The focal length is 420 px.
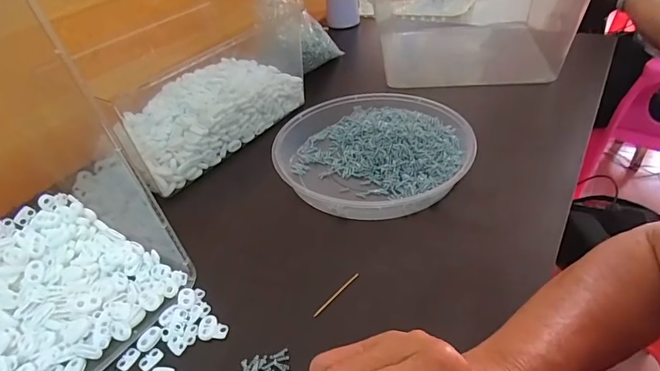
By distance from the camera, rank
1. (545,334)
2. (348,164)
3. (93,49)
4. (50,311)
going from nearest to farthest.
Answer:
(545,334)
(50,311)
(348,164)
(93,49)

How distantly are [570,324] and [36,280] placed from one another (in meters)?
0.436

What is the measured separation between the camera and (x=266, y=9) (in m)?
0.689

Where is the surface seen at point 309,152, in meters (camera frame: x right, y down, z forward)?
(-0.027, -0.043, 0.549)

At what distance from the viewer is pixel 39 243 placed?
39.4 cm

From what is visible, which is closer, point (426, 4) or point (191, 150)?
point (191, 150)

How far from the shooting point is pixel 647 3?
3.284 feet

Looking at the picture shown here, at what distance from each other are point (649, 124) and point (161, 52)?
1123 mm

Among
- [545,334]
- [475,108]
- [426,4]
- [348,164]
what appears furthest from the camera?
[426,4]

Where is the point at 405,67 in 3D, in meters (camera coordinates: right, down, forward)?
(0.131, -0.205, 0.726)

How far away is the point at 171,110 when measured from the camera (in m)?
0.563

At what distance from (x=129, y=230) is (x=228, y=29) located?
1.474 ft

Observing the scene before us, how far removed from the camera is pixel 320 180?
1.663ft

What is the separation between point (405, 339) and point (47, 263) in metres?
0.349

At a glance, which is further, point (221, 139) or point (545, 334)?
point (221, 139)

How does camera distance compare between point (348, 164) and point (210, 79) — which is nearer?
point (348, 164)

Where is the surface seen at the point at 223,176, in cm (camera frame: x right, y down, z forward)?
(-14.2, -1.2, 55.5)

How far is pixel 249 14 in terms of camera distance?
734 millimetres

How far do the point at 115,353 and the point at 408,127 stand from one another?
384 millimetres

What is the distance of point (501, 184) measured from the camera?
0.470 meters

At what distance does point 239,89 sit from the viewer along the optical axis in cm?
55.8

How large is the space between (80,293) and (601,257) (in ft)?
1.427

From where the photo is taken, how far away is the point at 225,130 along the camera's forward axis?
548 millimetres
